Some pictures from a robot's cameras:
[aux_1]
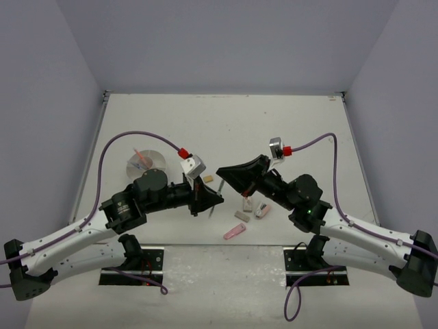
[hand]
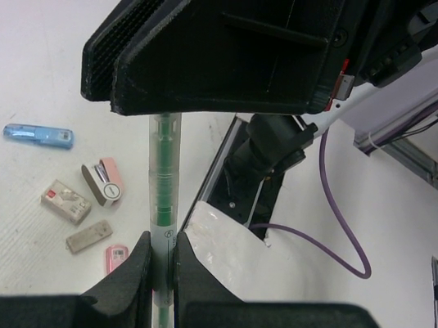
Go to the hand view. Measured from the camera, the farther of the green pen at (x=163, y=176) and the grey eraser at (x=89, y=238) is the grey eraser.
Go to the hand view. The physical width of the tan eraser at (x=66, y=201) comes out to 3.3 cm.
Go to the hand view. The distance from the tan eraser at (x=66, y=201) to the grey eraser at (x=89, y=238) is 5.3 cm.
